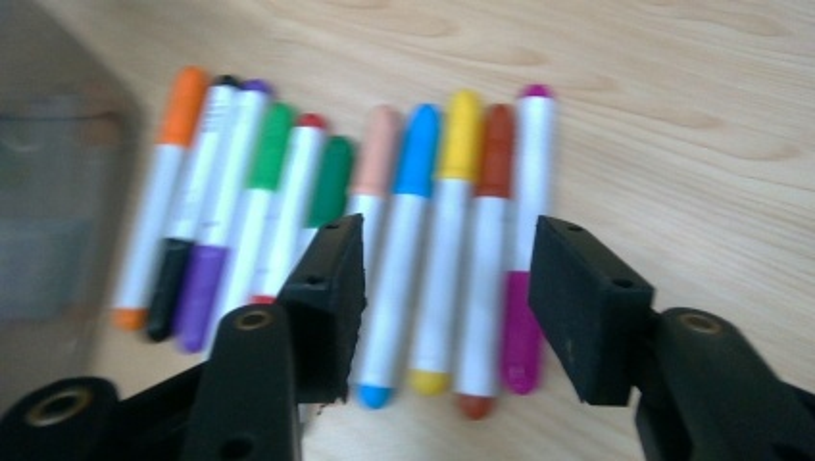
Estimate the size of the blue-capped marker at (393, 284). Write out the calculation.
Real span ~ 13.5 cm
Endpoints: (371, 408), (427, 103)
Span in the image = sqrt((427 - 371)**2 + (408 - 103)**2) = 310 px
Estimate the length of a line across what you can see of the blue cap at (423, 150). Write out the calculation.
Real span ~ 1.5 cm
Endpoints: (403, 147), (435, 152)
Span in the image = sqrt((435 - 403)**2 + (152 - 147)**2) = 32 px
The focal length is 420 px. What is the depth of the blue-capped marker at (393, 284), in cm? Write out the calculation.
Depth = focal length * real span / span in the image = 420 * 13.5 / 310 = 18.3 cm
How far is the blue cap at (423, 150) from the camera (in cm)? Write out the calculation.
Depth = focal length * real span / span in the image = 420 * 1.5 / 32 = 19.7 cm
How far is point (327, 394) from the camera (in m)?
0.078
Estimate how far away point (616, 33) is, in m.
0.210
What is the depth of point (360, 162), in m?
0.193
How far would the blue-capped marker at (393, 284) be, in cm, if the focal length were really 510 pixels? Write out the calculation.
Depth = focal length * real span / span in the image = 510 * 13.5 / 310 = 22.2 cm
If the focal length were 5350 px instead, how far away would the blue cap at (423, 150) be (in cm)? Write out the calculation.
Depth = focal length * real span / span in the image = 5350 * 1.5 / 32 = 250.8 cm
